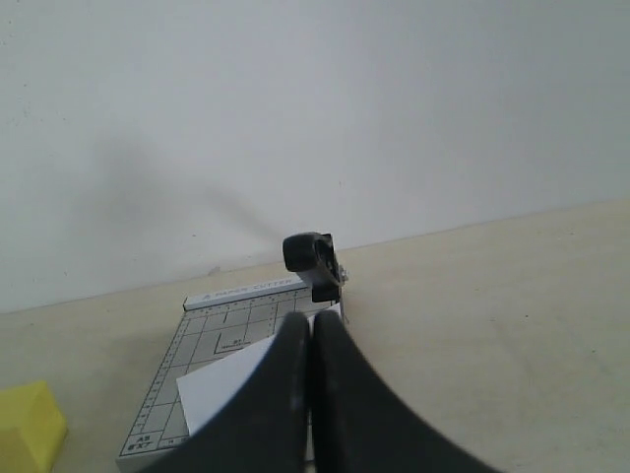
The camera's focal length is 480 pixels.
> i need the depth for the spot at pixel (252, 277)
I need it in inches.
27.4 in.
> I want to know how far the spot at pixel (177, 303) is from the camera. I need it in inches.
26.6 in.
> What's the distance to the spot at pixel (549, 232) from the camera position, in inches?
24.5 in.
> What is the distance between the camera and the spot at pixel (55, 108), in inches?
25.8 in.
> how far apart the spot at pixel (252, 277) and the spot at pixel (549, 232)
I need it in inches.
15.8 in.
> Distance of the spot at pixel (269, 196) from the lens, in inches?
26.9 in.
